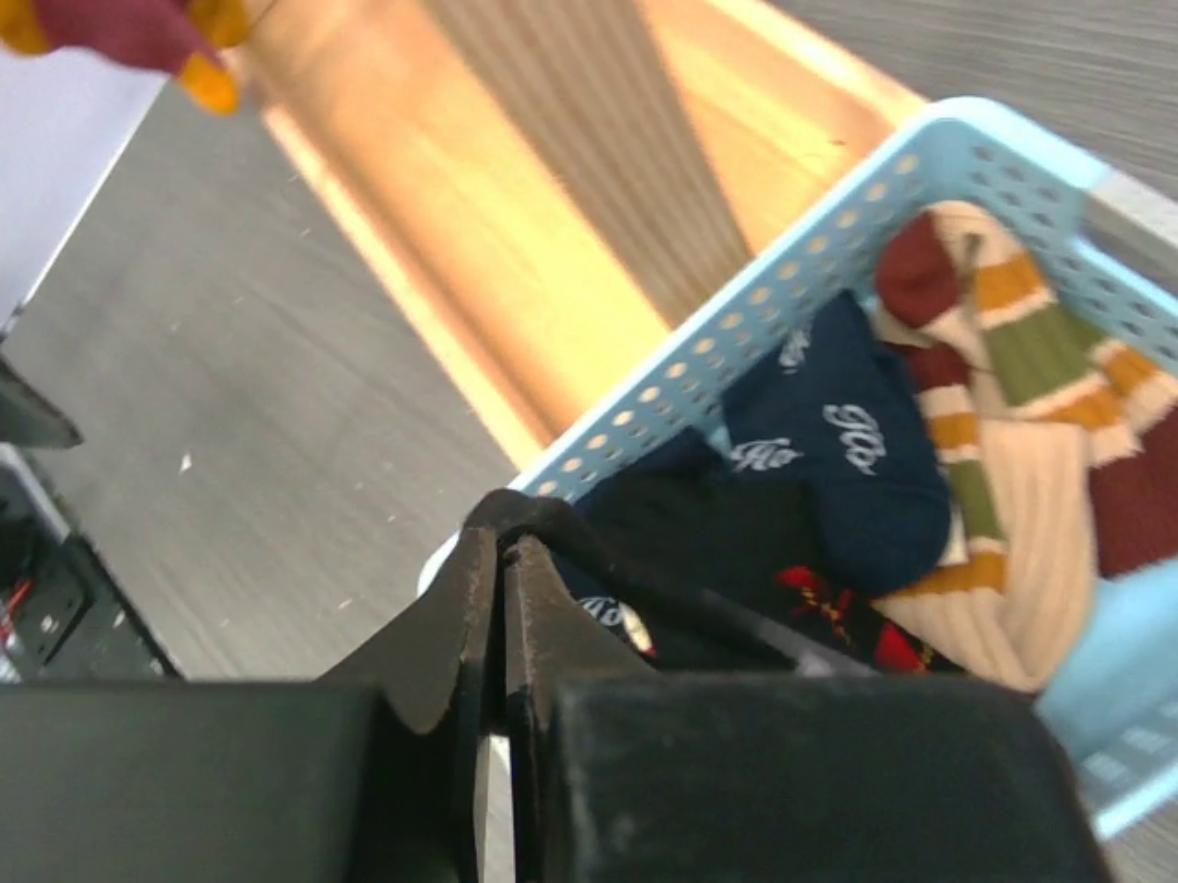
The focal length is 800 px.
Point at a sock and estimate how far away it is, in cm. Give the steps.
Position in the image: (823, 422)
Endpoints: (768, 356), (940, 558)
Size in pixels = sqrt((940 - 768)^2 + (558 - 356)^2) = 265 px
Real size: about 10.8 cm
Distance from the camera = focal length * real size / size in pixels = 800 * 10.8 / 265 = 32.6 cm
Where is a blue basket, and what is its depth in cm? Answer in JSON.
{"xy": [1175, 688], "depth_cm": 27.7}
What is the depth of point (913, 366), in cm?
32.2
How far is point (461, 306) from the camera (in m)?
0.484
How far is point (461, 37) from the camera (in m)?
0.195
